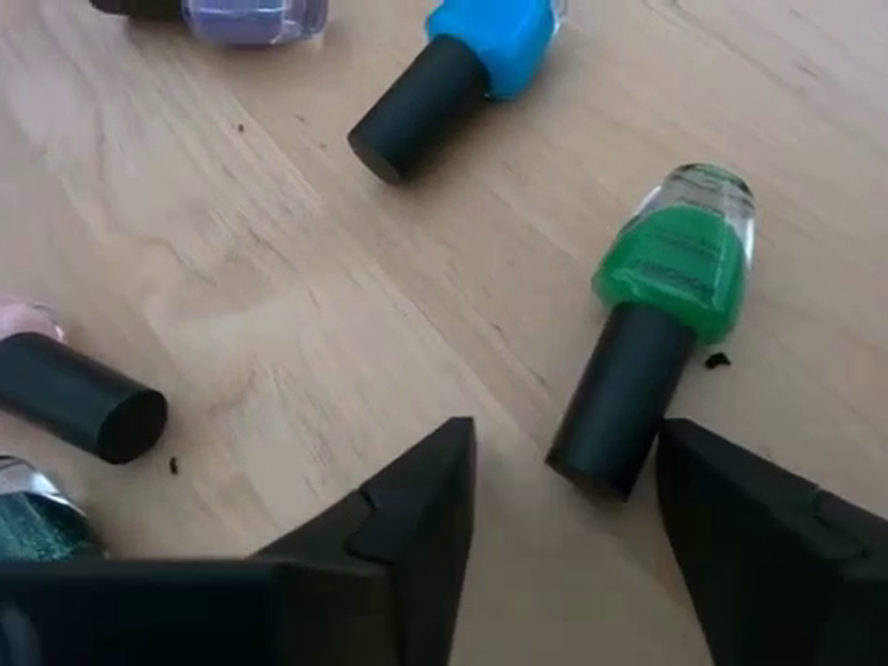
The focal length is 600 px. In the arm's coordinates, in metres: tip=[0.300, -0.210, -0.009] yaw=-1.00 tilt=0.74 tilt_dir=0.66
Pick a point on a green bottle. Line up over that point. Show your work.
Green bottle: at (670, 259)
Going straight down, the gripper lands at: (565, 437)
Gap right in the picture ≈ 0.017 m
Gap up in the picture ≈ 0.022 m
Picture right, in the arm's axes = (cos(yaw), sin(yaw)) = (cos(-1.00), sin(-1.00)) = (0.540, -0.841)
Picture up, in the arm's axes = (-sin(yaw), cos(yaw)) = (0.841, 0.540)
Move = gap right × picture right + gap up × picture up = 0.017 × (0.540, -0.841) + 0.022 × (0.841, 0.540) = (0.028, -0.002) m
Target = tip + move = (0.300, -0.210) + (0.028, -0.002) = (0.328, -0.212) m
Length of the move = √(0.028² + (-0.002)²) = 0.028 m
Lined up before moving (within 0.02 m)? 0.028 ≥ 0.02, so no
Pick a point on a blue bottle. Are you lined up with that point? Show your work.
Blue bottle: at (465, 54)
Going straight down, the gripper lands at: (565, 437)
Gap right in the picture ≈ -0.018 m
Gap up in the picture ≈ 0.071 m
Picture right, in the arm's axes = (cos(yaw), sin(yaw)) = (cos(-1.00), sin(-1.00)) = (0.540, -0.841)
Picture up, in the arm's axes = (-sin(yaw), cos(yaw)) = (0.841, 0.540)
Move = gap right × picture right + gap up × picture up = -0.018 × (0.540, -0.841) + 0.071 × (0.841, 0.540) = (0.050, 0.053) m
Target = tip + move = (0.300, -0.210) + (0.050, 0.053) = (0.350, -0.157) m
Length of the move = √(0.050² + 0.053²) = 0.073 m
Lined up (within 0.02 m)? 0.073 ≥ 0.02, so no
